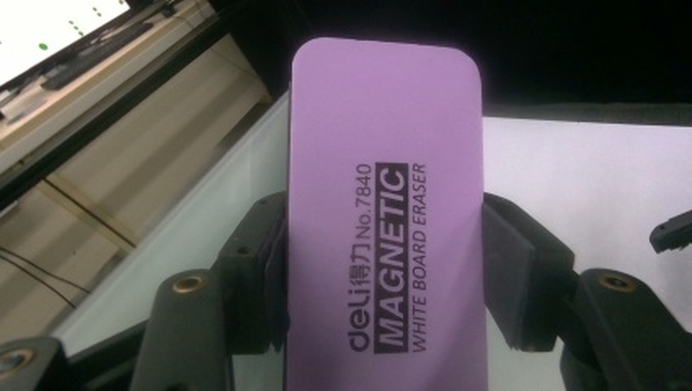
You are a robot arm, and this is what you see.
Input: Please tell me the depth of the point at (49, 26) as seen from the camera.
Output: Around 128.7 centimetres
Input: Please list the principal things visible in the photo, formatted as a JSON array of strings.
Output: ["purple whiteboard eraser", "black gripper fingers", "pale work surface", "white sheet-like surface", "desk", "screen", "thin dark cables"]
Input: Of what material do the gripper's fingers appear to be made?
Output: Black plastic, with metal fasteners
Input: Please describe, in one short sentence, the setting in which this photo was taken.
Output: The setting appears to be an indoor workspace with a pale work surface and a screen on a nearby desk.
